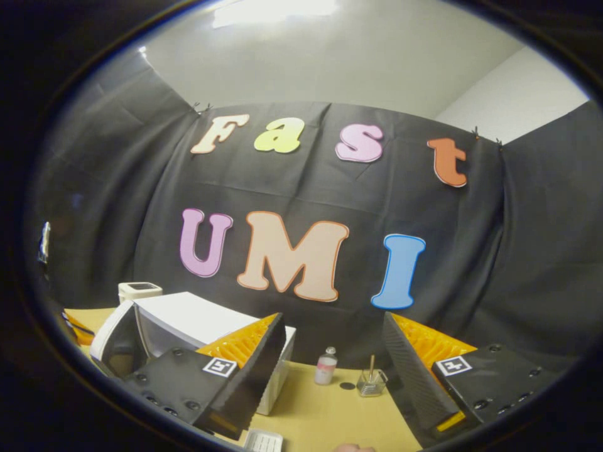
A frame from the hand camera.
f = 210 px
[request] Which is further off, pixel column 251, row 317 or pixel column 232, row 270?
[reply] Pixel column 232, row 270.
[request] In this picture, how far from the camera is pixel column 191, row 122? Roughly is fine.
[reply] 1175 millimetres.
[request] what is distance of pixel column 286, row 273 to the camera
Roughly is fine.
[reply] 790 millimetres.
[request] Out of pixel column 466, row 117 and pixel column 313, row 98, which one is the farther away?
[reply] Pixel column 313, row 98.
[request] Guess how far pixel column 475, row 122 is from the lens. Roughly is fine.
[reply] 1025 millimetres.
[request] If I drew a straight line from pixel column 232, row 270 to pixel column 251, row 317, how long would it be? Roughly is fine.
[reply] 257 millimetres.
